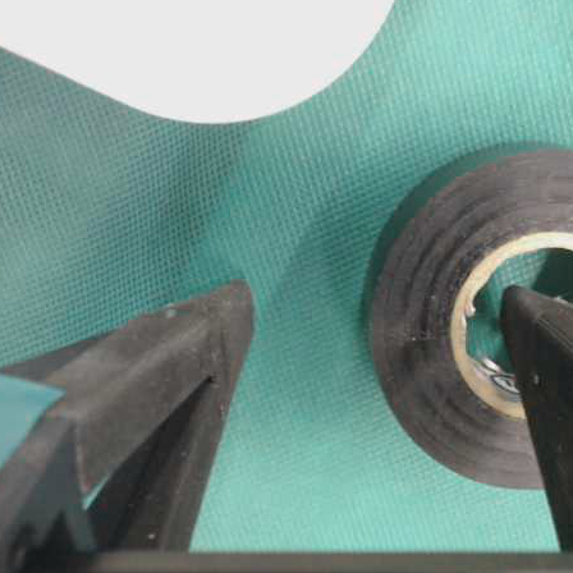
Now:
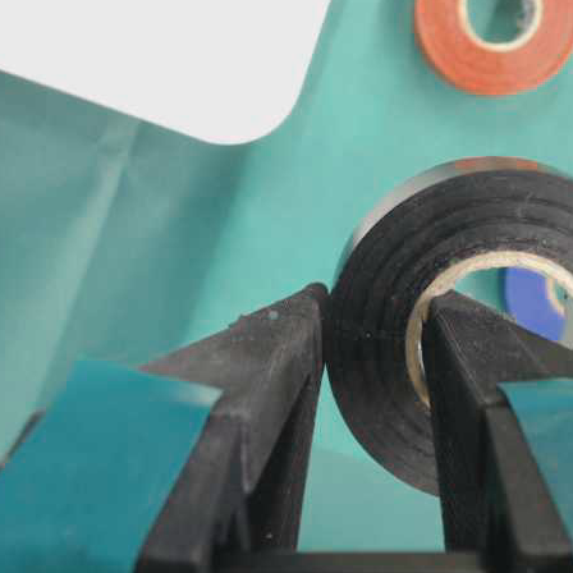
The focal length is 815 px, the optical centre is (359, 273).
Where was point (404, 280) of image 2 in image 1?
moved
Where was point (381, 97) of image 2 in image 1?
[568, 43]
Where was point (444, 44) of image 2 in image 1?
out of view
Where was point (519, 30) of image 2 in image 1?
out of view
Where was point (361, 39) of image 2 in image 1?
out of view
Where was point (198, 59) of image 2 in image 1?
out of view
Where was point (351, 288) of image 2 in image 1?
moved
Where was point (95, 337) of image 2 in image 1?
out of view
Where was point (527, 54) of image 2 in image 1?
out of view
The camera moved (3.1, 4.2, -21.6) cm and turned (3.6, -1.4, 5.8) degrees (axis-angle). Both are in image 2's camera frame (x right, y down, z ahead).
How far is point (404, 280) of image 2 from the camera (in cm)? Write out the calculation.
In image 1: it moved, so can't triangulate
Depth ≈ 15.4 cm
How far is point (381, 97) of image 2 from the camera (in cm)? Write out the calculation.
In image 1: (568, 43)
Lens distortion: small
With the camera's turn undone = (568, 43) rotated by (-3.6, 1.4, -5.8) degrees = (564, 75)
Parallax in x = 564 - 381 = 183 px
Pixels from centre = 564 - 359 = 205 px
Depth = (focal length * move right - pixels from centre * move ahead) / parallax = (815 * 3.1 - 205 * (-21.6)) / 183 = (2526.5 - (-4428)) / 183 = 6954.5 / 183 = 38.0 cm
